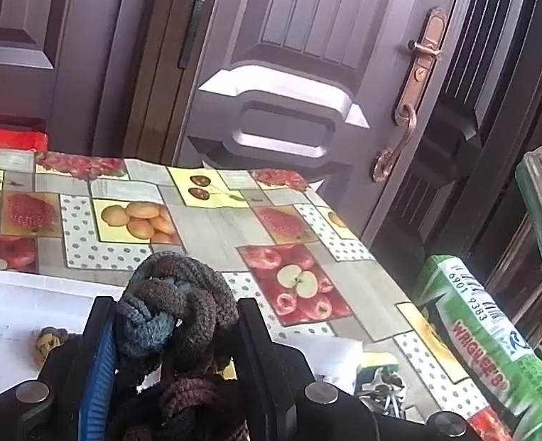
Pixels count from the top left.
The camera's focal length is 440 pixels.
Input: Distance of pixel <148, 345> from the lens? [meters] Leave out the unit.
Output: 0.102
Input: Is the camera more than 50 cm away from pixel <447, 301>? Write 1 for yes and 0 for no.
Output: 1
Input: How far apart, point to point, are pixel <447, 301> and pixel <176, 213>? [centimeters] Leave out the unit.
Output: 58.2
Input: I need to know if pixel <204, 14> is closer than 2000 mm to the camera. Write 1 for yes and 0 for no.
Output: 1
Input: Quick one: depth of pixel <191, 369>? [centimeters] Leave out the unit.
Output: 10.6
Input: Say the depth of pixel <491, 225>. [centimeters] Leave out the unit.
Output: 188.5
